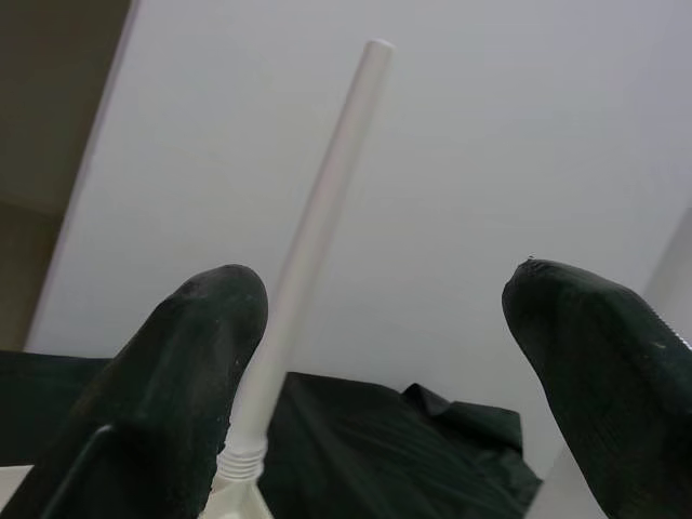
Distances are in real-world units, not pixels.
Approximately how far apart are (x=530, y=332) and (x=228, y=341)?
6.0cm

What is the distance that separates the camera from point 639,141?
0.798m

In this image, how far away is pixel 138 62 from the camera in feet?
1.645

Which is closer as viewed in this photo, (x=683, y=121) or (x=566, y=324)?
(x=566, y=324)

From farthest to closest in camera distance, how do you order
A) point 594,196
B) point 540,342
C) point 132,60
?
point 594,196 > point 132,60 > point 540,342

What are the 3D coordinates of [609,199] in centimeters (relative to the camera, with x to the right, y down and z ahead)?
(48.7, -11.3, 80.4)

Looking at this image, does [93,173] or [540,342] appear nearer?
[540,342]

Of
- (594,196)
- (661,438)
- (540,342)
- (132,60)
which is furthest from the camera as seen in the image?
(594,196)

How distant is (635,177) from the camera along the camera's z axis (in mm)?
809

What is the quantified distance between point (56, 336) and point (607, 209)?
35.55 inches

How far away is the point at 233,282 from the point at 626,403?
0.069m

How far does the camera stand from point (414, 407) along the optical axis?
0.788 metres

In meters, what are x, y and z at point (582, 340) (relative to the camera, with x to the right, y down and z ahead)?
(0.038, 0.013, 0.071)

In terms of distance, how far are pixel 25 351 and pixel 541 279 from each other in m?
0.600

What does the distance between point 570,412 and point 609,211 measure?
86.8 cm

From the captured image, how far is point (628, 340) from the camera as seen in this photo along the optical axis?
64 mm

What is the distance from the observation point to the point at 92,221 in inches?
20.39

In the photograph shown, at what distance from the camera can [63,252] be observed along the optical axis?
51.1 cm

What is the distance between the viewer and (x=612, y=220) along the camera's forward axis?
0.815m

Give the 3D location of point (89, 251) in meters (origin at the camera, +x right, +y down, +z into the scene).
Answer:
(-0.311, -0.011, 0.522)

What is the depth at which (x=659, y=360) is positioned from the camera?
61 millimetres

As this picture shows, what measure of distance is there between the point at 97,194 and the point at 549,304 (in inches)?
21.84

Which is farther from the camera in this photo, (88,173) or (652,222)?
(652,222)
